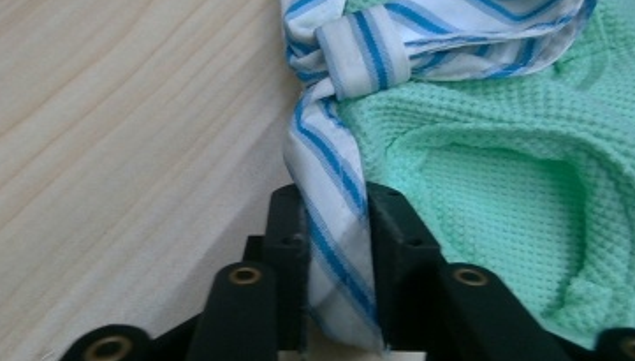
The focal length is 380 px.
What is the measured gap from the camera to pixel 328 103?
9.9 cm

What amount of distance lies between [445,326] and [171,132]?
100 millimetres

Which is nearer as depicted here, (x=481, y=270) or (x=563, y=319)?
(x=481, y=270)

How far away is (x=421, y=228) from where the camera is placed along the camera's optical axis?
0.077 metres

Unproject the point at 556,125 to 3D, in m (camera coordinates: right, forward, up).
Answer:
(0.058, 0.096, 0.013)

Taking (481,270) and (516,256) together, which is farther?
(516,256)

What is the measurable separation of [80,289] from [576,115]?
0.454ft

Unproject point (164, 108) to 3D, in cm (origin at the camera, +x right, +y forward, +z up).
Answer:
(-5.2, 12.7, 2.4)

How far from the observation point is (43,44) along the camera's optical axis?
0.133 meters

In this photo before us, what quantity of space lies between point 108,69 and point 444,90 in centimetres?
11.2

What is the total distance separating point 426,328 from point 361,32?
72 mm

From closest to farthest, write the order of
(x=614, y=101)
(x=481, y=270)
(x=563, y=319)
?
(x=481, y=270) < (x=563, y=319) < (x=614, y=101)

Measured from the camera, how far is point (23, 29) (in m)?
0.135

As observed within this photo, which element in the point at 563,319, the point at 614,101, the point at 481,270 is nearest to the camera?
the point at 481,270

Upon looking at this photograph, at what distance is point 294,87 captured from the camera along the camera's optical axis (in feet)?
0.444

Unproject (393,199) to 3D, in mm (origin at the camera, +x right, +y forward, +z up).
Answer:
(17, 87, -4)

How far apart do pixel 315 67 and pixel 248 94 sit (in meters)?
0.039

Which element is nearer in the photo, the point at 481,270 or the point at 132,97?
the point at 481,270

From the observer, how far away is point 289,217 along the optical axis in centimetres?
8.2

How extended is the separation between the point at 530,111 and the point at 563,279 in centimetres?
4.3

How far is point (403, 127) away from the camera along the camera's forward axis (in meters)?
0.100

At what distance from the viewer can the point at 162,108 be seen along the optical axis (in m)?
0.127

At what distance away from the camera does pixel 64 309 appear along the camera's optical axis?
0.100 metres
